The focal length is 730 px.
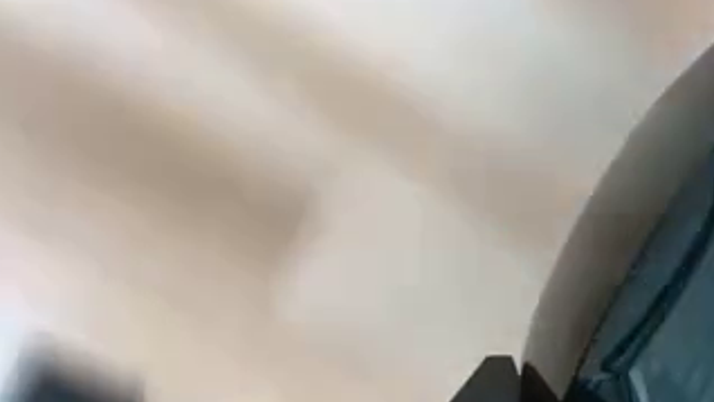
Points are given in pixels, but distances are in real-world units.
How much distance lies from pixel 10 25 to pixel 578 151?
0.106 m

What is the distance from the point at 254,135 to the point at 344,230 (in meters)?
0.026

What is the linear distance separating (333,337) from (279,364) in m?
0.014

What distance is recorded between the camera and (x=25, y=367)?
16.4 centimetres

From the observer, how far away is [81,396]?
0.549 ft

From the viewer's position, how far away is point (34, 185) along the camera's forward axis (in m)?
0.147

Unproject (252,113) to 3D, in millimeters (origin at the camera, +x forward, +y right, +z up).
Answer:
(142, -19, 16)

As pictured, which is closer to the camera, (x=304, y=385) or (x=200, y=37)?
(x=200, y=37)

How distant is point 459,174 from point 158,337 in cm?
7.4

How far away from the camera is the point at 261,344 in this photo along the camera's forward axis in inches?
6.47

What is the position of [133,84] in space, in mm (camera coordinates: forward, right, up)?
(139, -39, 21)

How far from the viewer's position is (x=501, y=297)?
0.531ft

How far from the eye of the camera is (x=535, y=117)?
0.474 feet

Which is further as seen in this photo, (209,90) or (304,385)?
(304,385)

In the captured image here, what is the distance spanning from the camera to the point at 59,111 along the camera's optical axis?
14.1 centimetres

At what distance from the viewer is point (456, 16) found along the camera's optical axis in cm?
13.6

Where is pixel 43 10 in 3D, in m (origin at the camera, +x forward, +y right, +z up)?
(0.134, -0.052, 0.032)

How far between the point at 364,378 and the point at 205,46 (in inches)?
3.20

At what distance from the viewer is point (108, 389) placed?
0.168 m

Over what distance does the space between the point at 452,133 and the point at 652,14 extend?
1.74 inches
